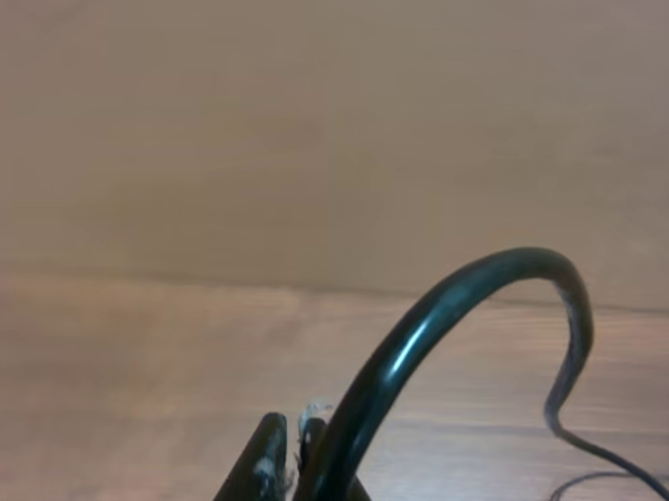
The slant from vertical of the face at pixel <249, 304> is 90 deg.
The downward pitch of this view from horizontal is 48 deg.
